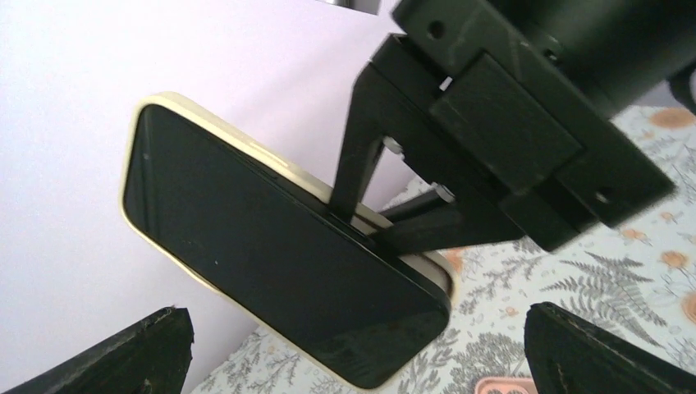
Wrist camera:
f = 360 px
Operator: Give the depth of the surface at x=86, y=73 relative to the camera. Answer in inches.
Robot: 12.4 inches
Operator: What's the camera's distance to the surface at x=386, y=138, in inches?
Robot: 4.2 inches
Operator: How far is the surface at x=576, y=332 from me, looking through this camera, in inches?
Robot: 2.8 inches
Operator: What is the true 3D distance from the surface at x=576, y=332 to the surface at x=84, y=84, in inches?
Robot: 15.6 inches
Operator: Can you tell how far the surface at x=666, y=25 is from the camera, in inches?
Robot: 2.9 inches
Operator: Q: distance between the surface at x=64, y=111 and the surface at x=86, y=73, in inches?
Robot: 1.5 inches
